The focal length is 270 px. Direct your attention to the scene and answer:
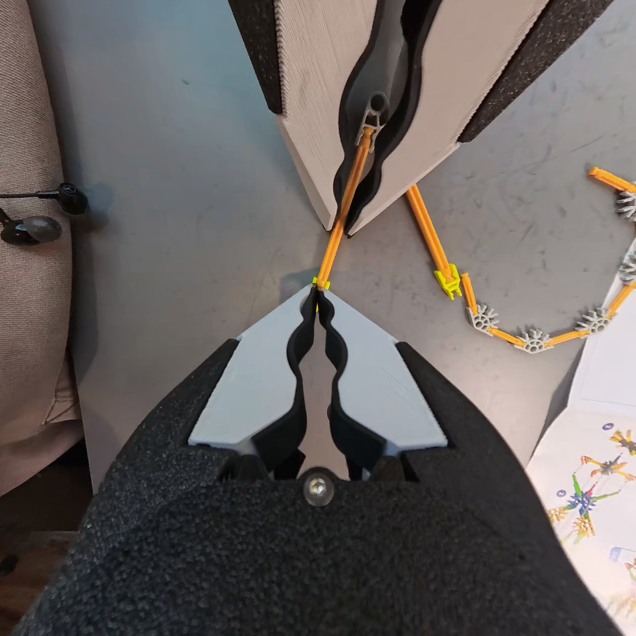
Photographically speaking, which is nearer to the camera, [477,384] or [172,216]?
[172,216]

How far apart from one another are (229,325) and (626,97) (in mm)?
234

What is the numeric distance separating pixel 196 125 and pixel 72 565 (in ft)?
0.557

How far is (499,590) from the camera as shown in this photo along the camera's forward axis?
4.0 cm

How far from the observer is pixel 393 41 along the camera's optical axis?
0.407ft

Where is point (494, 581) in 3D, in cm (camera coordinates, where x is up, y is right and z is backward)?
(-4.1, 2.7, -4.1)

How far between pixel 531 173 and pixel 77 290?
0.876 ft

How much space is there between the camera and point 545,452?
0.610 ft

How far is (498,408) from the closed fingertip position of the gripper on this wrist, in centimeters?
14.4

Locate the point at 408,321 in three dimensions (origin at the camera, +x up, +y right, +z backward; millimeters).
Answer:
(-2, 56, -163)

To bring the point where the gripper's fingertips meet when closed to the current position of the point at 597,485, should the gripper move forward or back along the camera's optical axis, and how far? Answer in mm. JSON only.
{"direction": "forward", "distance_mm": 39}

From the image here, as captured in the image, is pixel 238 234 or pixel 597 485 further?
pixel 597 485

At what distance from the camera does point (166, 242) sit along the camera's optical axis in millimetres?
155

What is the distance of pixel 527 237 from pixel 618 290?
6.4cm

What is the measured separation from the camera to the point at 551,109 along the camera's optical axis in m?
0.130

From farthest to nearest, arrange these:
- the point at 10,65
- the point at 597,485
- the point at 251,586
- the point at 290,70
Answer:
the point at 597,485 → the point at 10,65 → the point at 290,70 → the point at 251,586

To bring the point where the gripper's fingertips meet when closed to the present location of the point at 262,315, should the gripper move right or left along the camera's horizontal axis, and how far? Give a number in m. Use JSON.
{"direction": "left", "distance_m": 0.035}

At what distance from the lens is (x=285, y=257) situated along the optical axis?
15.5 cm

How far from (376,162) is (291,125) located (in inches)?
1.37

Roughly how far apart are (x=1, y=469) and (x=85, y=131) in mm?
270

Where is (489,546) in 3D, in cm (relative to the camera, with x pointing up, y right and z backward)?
(-3.8, 2.9, -4.5)

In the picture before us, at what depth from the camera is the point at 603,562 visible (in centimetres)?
20.6

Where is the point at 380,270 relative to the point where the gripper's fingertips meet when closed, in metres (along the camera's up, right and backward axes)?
(0.013, 0.036, -0.003)

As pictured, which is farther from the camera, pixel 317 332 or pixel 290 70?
pixel 317 332

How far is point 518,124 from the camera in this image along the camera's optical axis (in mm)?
132

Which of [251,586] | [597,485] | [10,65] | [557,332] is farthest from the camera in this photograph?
[597,485]

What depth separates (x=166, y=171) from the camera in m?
0.144
